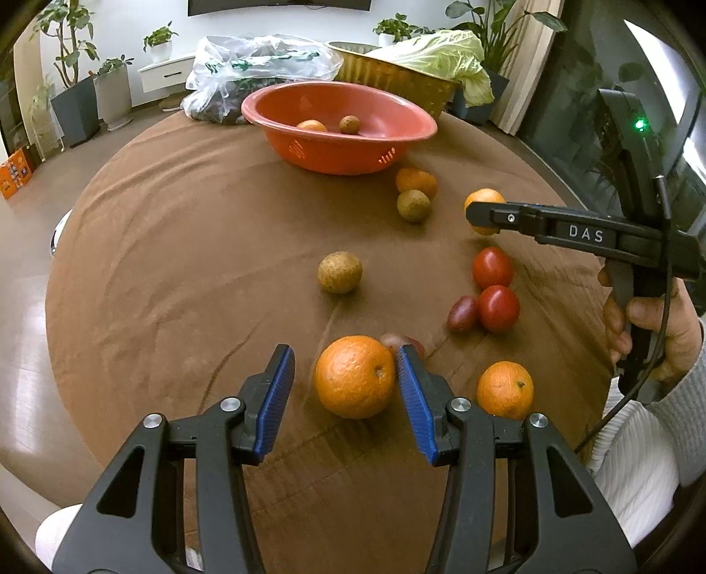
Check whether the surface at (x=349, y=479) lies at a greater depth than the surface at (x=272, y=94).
No.

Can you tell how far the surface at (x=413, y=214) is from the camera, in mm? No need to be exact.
233mm.

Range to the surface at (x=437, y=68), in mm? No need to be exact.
311mm.

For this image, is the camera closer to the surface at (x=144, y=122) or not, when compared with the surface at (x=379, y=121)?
No.

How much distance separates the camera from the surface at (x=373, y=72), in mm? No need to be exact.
324mm.

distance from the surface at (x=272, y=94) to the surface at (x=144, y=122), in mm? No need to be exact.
2110mm.

